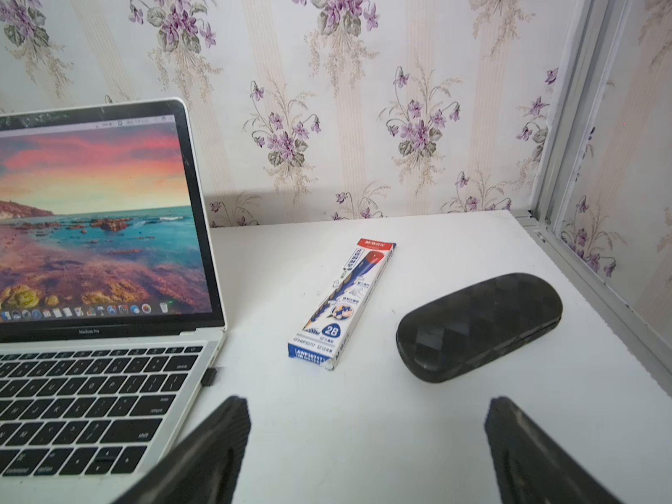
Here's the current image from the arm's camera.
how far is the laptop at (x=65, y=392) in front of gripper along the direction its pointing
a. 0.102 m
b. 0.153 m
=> a
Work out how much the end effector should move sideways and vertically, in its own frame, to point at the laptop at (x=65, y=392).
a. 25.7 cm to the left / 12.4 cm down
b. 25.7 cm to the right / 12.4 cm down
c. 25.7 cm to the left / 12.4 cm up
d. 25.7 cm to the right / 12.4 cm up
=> a
